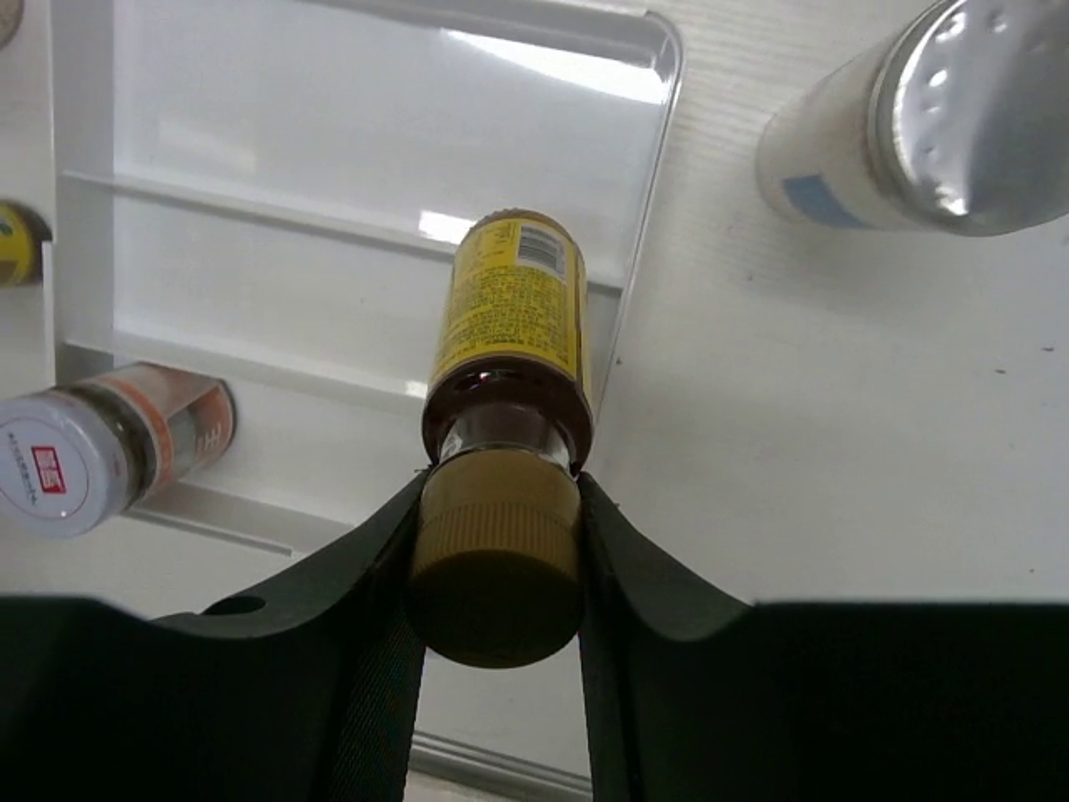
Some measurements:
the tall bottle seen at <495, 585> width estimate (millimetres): 36
